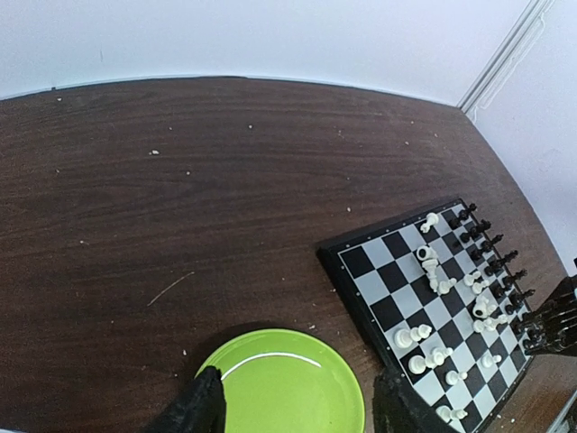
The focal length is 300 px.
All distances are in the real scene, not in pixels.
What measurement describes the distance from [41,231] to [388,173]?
46.2 cm

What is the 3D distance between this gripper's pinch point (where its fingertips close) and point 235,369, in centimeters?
16.5

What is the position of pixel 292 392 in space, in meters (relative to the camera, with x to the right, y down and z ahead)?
(-0.004, 0.146, 0.238)

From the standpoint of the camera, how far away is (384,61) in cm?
55.5

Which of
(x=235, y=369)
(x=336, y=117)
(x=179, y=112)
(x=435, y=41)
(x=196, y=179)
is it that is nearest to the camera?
(x=235, y=369)

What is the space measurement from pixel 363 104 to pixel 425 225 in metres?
0.290

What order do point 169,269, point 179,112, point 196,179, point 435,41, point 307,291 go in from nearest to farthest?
point 169,269 < point 307,291 < point 196,179 < point 179,112 < point 435,41

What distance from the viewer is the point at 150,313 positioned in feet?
0.797

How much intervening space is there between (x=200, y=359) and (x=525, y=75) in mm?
897

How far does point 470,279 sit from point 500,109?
589mm

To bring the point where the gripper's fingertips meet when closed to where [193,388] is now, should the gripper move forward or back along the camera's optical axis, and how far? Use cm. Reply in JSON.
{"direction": "back", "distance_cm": 1.8}

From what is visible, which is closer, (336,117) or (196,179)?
(196,179)

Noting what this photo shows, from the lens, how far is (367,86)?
60.2 centimetres

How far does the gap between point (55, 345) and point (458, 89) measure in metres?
0.942

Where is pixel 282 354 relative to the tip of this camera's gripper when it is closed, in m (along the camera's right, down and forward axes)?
(-0.014, 0.062, 0.159)

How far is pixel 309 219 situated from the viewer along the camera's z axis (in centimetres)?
35.1

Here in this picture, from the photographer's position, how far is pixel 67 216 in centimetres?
26.0

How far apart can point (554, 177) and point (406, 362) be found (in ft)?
2.031

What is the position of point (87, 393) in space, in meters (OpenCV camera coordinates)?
(-0.175, 0.141, 0.186)

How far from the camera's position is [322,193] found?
379 mm

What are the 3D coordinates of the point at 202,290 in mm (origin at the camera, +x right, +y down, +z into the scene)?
(-88, 61, 270)

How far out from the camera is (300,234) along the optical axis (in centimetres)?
33.6

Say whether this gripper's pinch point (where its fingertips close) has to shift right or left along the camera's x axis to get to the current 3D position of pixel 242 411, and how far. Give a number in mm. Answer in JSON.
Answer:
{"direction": "left", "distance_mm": 46}

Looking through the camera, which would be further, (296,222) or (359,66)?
(359,66)

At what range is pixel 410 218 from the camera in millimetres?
380

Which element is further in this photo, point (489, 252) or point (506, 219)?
point (506, 219)

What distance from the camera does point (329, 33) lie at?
0.470 meters
